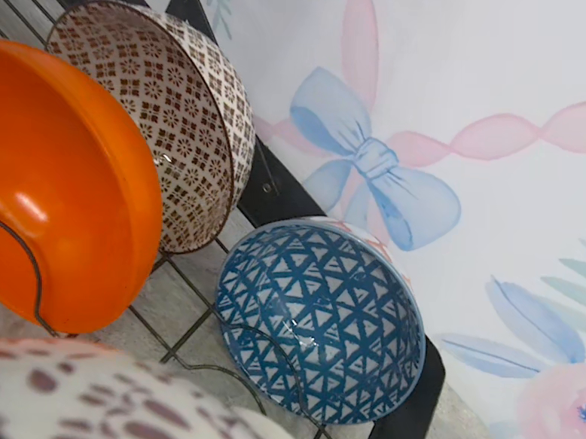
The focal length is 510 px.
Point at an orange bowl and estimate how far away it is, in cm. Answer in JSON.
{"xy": [25, 144], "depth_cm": 21.6}
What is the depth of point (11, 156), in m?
0.218
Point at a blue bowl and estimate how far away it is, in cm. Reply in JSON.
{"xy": [316, 310], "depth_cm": 31.4}
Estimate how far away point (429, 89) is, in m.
0.324
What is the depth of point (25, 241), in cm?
23.0
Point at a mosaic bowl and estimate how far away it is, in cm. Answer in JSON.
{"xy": [155, 62], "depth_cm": 23.6}
